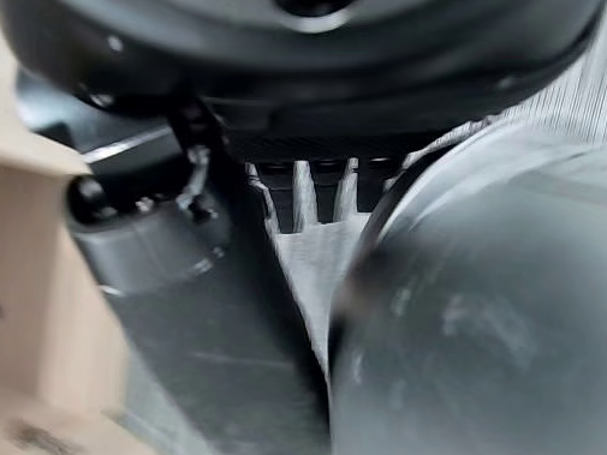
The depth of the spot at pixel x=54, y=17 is 4 centimeters.
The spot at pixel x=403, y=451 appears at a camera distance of 5 centimeters.
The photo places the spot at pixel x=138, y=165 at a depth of 6 centimeters.
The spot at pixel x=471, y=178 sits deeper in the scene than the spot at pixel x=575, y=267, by 2 centimeters.
